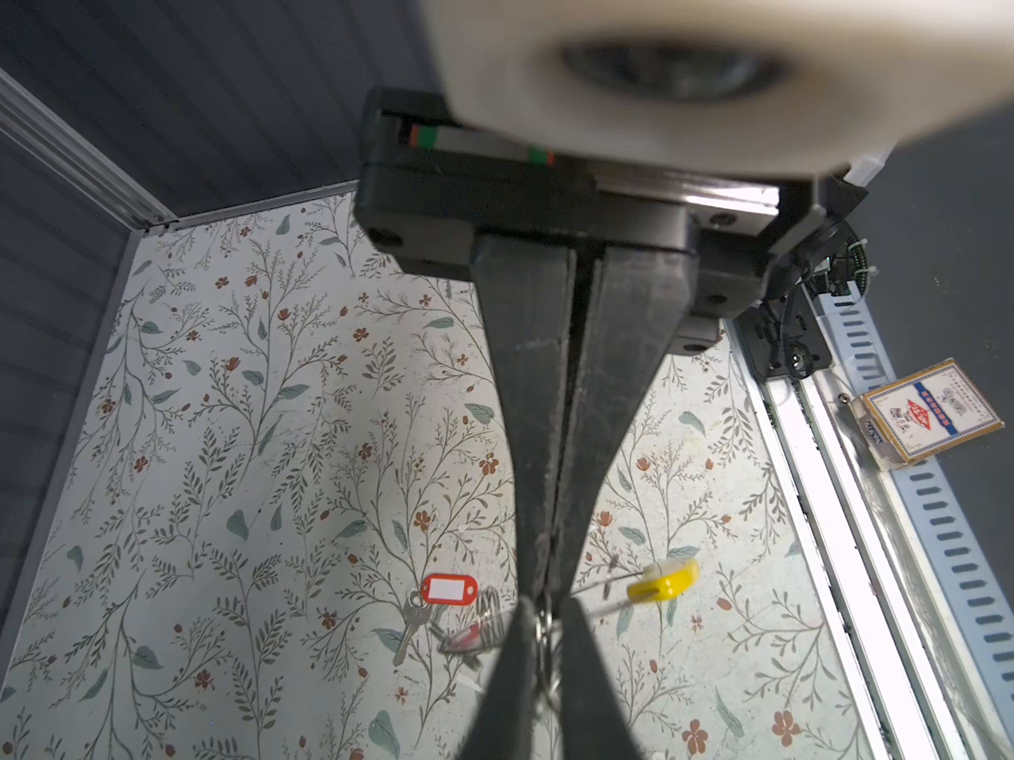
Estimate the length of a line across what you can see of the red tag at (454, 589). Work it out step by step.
Actual span ≈ 4.8 cm
Edge pixels: (422, 587), (477, 591)
Span in pixels = sqrt((477 - 422)^2 + (591 - 587)^2) = 55 px
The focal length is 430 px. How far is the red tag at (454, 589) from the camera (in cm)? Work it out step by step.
Depth = focal length * actual span / span in pixels = 430 * 4.8 / 55 = 37.5 cm
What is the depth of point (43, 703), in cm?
36.9
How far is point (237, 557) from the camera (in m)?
0.397
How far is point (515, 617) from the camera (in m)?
0.085
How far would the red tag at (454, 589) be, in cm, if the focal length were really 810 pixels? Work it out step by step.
Depth = focal length * actual span / span in pixels = 810 * 4.8 / 55 = 70.7 cm
